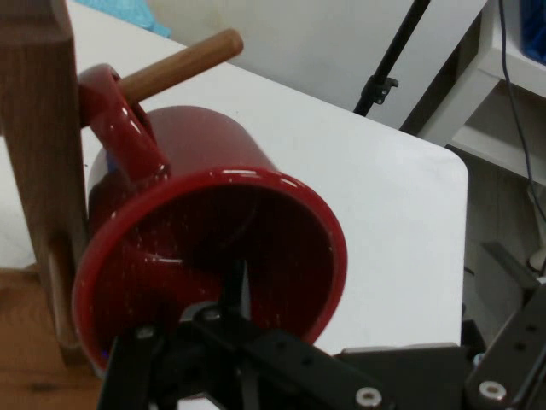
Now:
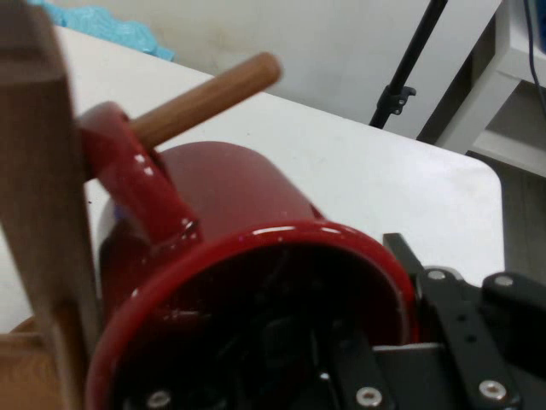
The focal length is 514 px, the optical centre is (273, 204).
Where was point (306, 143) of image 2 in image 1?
[291, 125]
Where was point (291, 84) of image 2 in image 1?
[281, 68]
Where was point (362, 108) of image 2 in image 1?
[348, 97]
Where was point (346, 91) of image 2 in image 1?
[334, 79]
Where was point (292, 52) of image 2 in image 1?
[284, 37]
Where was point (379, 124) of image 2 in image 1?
[362, 112]
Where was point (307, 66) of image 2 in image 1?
[298, 52]
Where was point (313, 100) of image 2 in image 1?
[302, 86]
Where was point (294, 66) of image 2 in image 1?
[286, 51]
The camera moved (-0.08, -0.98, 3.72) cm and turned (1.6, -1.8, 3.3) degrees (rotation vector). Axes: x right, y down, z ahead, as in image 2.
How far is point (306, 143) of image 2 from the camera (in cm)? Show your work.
Match in image 1: (291, 125)
Lens distortion: small
Corrected for the turn = (291, 125) rotated by (-1.6, 1.8, -3.3) degrees = (303, 138)
Disparity in y = 138 − 143 = -5 px, too small to triangulate
Estimated depth ≈ 54.3 cm
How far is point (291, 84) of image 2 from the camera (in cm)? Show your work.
Match in image 1: (281, 68)
Lens distortion: small
Corrected for the turn = (281, 68) rotated by (-1.6, 1.8, -3.3) degrees = (290, 82)
Disparity in y = 82 − 84 = -2 px, too small to triangulate
Estimated depth ≈ 109.5 cm
